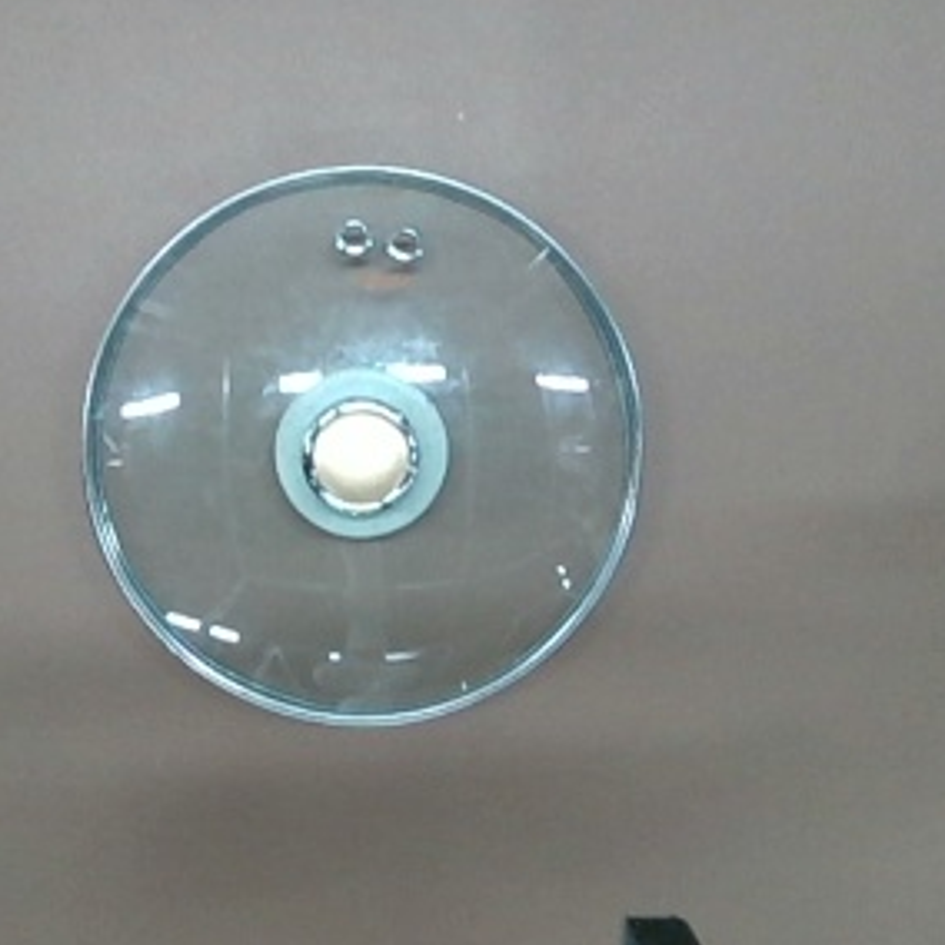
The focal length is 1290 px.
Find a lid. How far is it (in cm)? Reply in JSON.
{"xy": [364, 404], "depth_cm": 50.9}
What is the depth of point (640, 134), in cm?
54.4
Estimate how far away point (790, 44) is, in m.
0.54
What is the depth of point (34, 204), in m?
0.55
